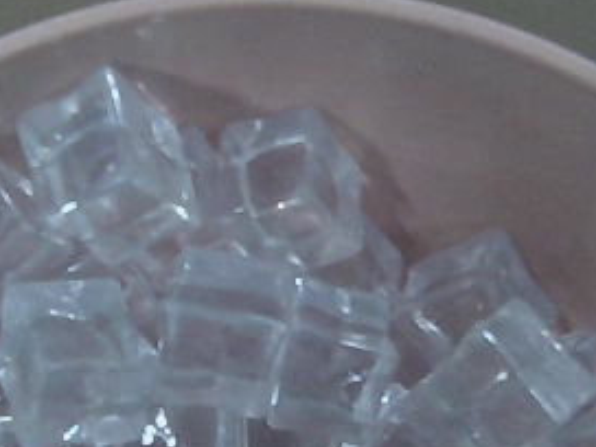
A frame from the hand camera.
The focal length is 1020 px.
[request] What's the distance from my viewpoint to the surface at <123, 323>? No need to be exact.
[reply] approximately 17 centimetres
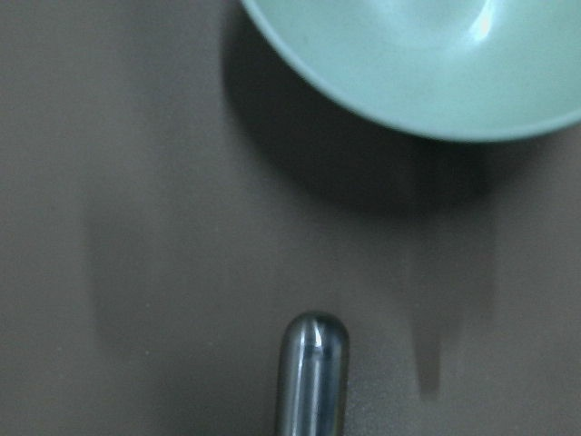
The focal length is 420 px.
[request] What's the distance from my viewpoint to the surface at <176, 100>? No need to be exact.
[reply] approximately 16 centimetres
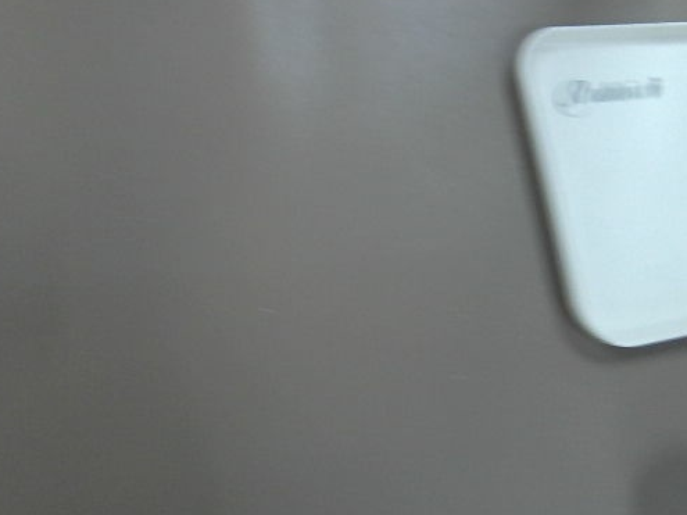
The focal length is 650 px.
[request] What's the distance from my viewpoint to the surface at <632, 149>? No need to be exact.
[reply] approximately 44 centimetres
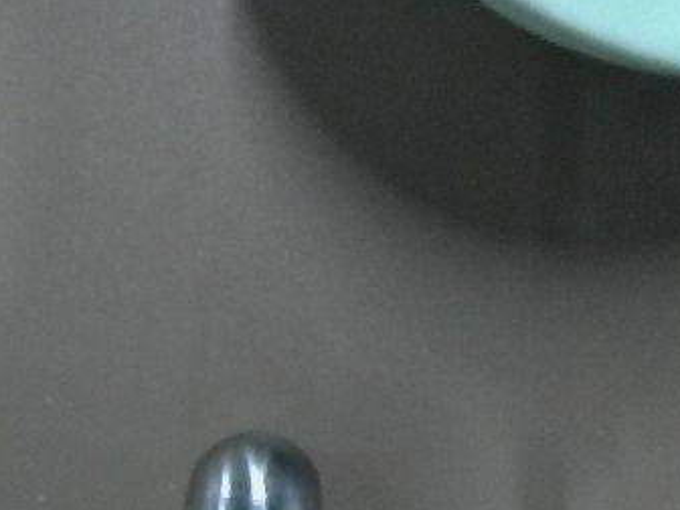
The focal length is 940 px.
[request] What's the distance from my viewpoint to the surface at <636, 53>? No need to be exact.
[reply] approximately 12 centimetres
